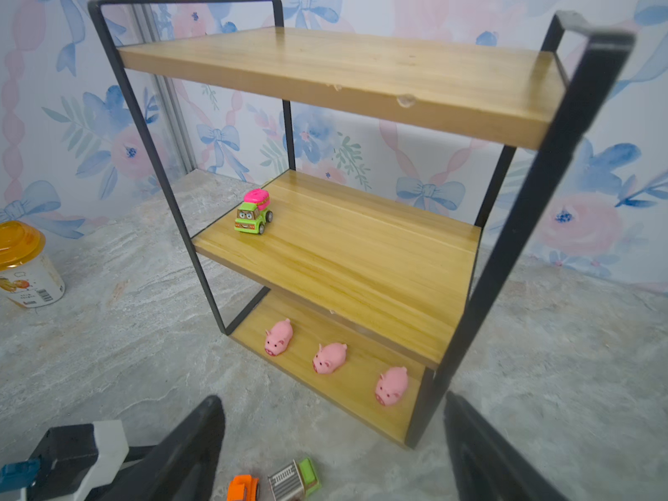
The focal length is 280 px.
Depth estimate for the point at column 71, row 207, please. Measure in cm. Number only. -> 61.6
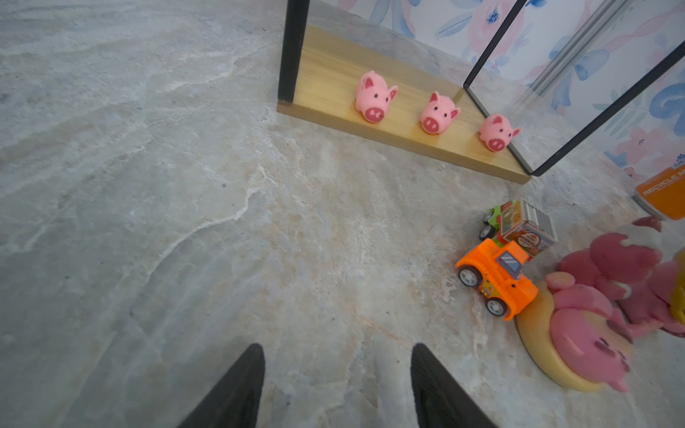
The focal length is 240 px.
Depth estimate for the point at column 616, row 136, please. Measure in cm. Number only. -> 54.5
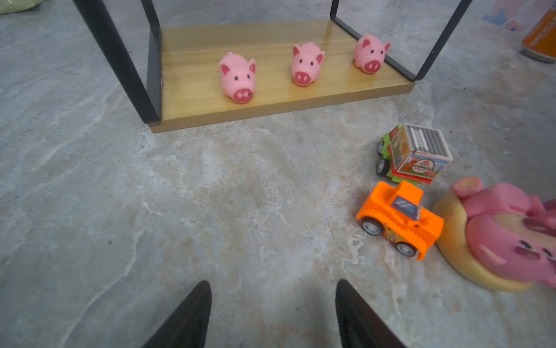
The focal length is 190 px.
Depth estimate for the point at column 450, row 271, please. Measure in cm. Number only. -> 12.0
